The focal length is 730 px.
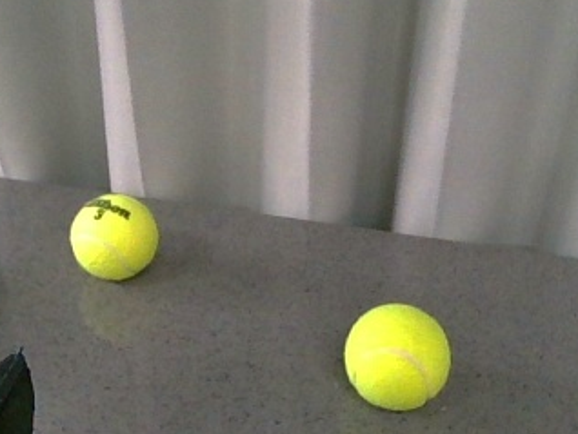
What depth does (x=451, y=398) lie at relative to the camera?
0.49m

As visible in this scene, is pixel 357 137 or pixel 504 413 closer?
pixel 504 413

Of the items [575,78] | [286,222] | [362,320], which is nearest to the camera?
[362,320]

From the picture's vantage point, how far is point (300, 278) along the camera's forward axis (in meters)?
0.60

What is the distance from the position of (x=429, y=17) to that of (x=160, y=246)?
0.29 m

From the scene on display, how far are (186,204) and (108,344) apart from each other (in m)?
0.21

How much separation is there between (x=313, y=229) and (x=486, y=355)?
0.20 metres

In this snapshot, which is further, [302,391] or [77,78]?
[77,78]

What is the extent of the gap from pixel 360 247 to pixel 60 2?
358 millimetres

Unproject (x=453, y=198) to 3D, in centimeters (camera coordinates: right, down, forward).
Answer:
(14.4, -1.6, 64.0)

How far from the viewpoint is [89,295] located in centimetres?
57.1

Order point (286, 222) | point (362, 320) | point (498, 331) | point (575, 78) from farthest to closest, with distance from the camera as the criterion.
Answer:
point (286, 222) → point (575, 78) → point (498, 331) → point (362, 320)

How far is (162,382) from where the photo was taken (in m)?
0.49

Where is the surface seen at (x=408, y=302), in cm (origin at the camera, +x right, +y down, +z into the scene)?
(9.4, 6.8, 57.8)

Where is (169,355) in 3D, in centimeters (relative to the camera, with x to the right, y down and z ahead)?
(-8.5, 9.8, 51.3)

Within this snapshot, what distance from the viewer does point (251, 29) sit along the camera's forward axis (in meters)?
0.64

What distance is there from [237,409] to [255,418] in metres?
0.01

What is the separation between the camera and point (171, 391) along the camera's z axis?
48.3cm

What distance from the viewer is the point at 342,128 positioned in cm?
64.0

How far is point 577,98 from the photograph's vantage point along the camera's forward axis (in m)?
0.61

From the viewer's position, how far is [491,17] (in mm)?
556

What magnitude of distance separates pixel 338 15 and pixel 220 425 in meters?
0.33
